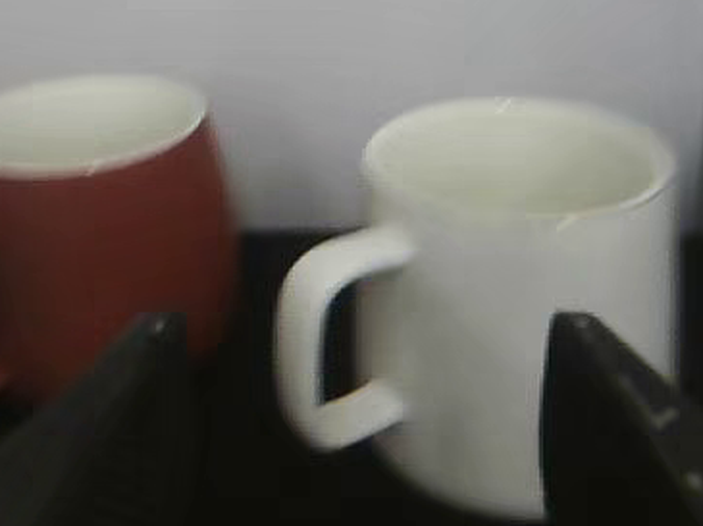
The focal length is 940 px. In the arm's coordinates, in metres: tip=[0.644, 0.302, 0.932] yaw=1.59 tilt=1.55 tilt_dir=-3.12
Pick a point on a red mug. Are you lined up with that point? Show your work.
Red mug: pixel (79, 228)
Going straight down, the gripper lands: below the image
Error right in the image: about -0.075 m
Error up in the image: about 0.135 m
Image right, in the arm's axes = (cos(yaw), sin(yaw)) = (cos(1.59), sin(1.59)) = (-0.019, 1.000)
Image up, in the arm's axes = (-sin(yaw), cos(yaw)) = (-1.000, -0.019)
Move = error right * image right + error up * image up = -0.075 * (-0.019, 1.000) + 0.135 * (-1.000, -0.019) = (-0.134, -0.078) m
Goal = tip + move = (0.644, 0.302) + (-0.134, -0.078) = (0.510, 0.224) m
Length of the move = sqrt((-0.134)^2 + (-0.078)^2) = 0.155 m
Lined up (within 0.02 m)? 0.155 >= 0.02, so no
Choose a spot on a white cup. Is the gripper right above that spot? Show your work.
White cup: pixel (534, 293)
Going straight down, the gripper lands: below the image
Error right in the image: about 0.042 m
Error up in the image: about 0.090 m
Image right, in the arm's axes = (cos(yaw), sin(yaw)) = (cos(1.59), sin(1.59)) = (-0.019, 1.000)
Image up, in the arm's axes = (-sin(yaw), cos(yaw)) = (-1.000, -0.019)
Move = error right * image right + error up * image up = 0.042 * (-0.019, 1.000) + 0.090 * (-1.000, -0.019) = (-0.091, 0.040) m
Goal = tip + move = (0.644, 0.302) + (-0.091, 0.040) = (0.553, 0.342) m
Length of the move = sqrt((-0.091)^2 + 0.040^2) = 0.099 m
Lined up (within 0.02 m)? 0.099 >= 0.02, so no
